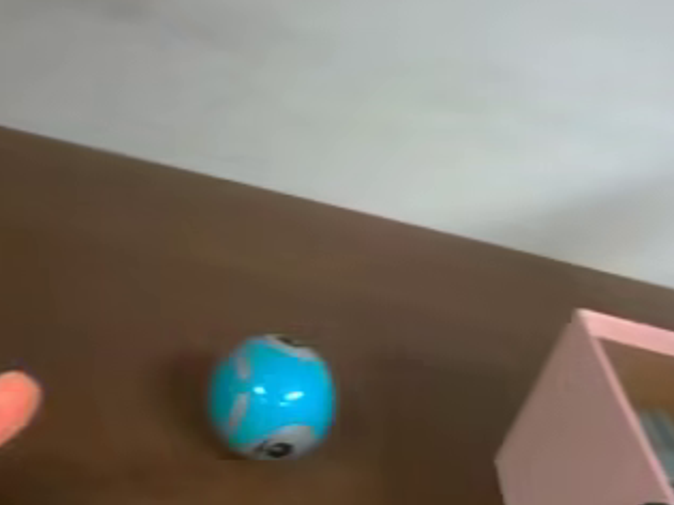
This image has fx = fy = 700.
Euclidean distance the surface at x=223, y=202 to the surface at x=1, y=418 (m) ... 0.39
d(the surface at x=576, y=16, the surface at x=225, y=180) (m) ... 0.31
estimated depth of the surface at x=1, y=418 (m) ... 0.21
